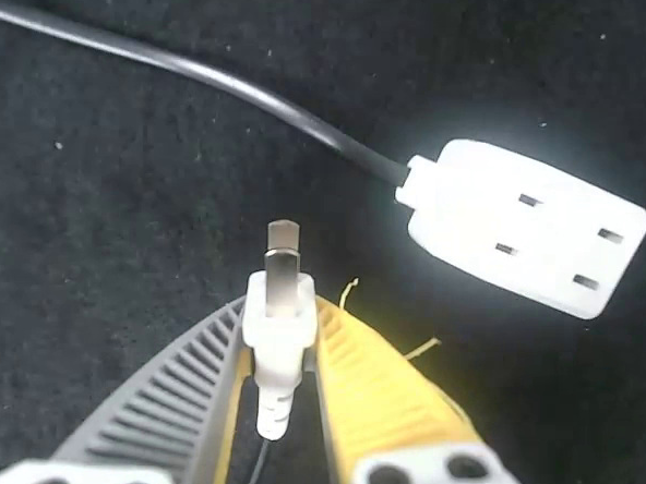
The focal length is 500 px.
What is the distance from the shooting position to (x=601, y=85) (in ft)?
0.441

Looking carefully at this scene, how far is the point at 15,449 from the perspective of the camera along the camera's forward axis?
0.464 ft

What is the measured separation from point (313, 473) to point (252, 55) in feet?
0.394

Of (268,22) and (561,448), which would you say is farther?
(561,448)

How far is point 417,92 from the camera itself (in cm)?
13.1

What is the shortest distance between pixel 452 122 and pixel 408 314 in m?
0.054

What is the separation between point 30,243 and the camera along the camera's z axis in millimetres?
131

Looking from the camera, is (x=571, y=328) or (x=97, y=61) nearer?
(x=97, y=61)

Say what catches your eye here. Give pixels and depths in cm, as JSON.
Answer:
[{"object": "white two-prong plug", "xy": [276, 334], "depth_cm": 10.7}, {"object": "white outlet socket", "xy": [524, 225], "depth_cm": 12.0}]

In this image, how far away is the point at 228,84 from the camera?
0.127 meters

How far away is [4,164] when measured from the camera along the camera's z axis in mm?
127

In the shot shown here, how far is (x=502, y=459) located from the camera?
0.499 ft

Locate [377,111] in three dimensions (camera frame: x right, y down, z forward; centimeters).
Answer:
(1.4, -3.4, 13.2)

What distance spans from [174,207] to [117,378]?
52mm

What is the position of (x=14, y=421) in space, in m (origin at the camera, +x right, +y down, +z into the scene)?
(-0.087, 0.051, 0.140)

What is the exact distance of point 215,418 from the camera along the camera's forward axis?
0.089 meters

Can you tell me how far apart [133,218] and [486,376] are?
0.359ft

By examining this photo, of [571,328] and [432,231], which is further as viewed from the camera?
[571,328]
